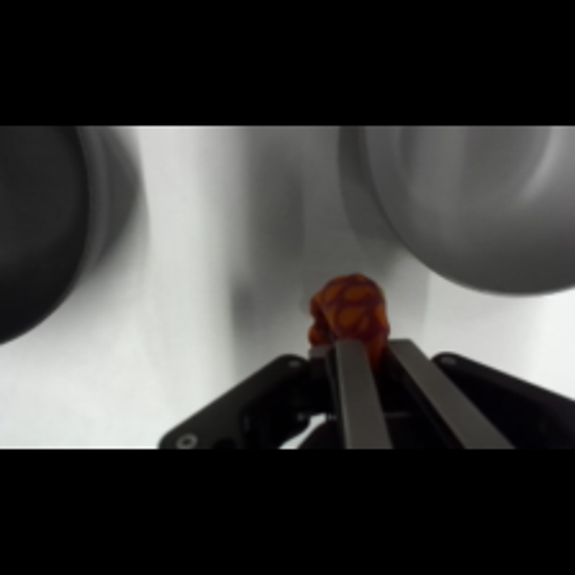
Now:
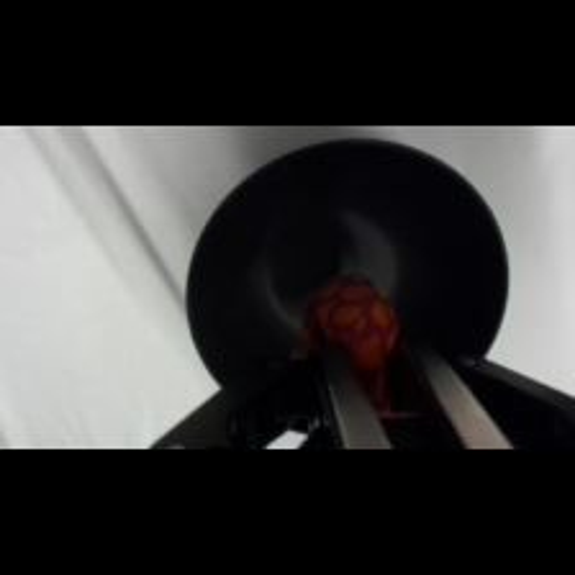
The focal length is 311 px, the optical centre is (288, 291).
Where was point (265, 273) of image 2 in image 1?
out of view
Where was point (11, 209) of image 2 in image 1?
out of view
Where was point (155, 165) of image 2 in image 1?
out of view
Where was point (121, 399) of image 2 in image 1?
out of view
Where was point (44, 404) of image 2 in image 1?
out of view
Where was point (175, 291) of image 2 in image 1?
out of view
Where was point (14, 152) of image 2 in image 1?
out of view
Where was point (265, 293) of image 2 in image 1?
out of view
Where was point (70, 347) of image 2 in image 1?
out of view
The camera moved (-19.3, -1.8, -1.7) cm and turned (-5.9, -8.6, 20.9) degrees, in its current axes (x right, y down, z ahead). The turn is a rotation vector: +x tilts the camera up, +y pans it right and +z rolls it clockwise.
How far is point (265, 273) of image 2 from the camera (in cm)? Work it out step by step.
Match in image 1: out of view, so can't triangulate
Estimated depth: about 22.2 cm
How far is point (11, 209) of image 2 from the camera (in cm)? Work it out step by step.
Match in image 1: out of view, so can't triangulate
Estimated depth: about 20.9 cm
